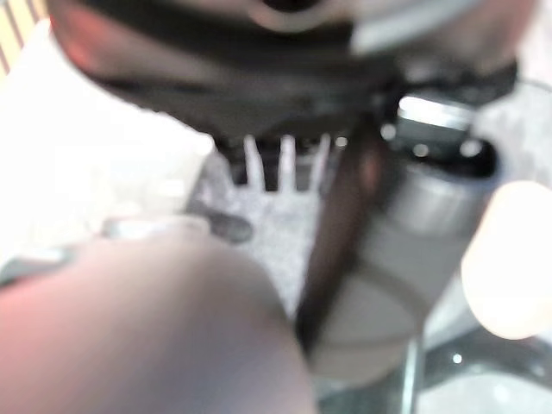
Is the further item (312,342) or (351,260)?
(312,342)

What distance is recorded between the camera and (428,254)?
0.057m

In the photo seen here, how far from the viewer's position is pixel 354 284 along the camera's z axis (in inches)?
2.67

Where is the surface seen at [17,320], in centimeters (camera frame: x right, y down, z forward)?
(-8.2, 3.1, 7.6)

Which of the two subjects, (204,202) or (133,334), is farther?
(204,202)

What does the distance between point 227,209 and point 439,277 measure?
56.1 centimetres

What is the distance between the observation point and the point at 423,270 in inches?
2.41

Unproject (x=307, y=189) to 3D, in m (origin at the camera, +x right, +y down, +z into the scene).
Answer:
(0.010, -0.015, 0.149)

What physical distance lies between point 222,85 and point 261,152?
8.0cm

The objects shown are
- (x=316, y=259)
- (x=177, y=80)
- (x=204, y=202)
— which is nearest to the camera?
(x=177, y=80)

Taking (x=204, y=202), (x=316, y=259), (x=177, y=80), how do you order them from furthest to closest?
(x=204, y=202) > (x=316, y=259) > (x=177, y=80)

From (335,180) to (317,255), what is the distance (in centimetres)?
2.3

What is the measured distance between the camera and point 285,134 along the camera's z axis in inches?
2.78

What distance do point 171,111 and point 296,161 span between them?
7.1 cm

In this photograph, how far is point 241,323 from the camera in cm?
8.0

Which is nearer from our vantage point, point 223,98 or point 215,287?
point 223,98

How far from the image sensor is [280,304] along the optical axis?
0.328 ft

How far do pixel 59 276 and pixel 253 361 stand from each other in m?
0.073

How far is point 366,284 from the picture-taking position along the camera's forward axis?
2.62 inches

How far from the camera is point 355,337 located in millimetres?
81

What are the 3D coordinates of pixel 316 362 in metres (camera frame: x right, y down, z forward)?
(0.009, 0.052, 0.092)

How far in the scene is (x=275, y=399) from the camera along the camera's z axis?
7.3 cm

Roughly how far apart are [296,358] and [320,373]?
1.5 centimetres
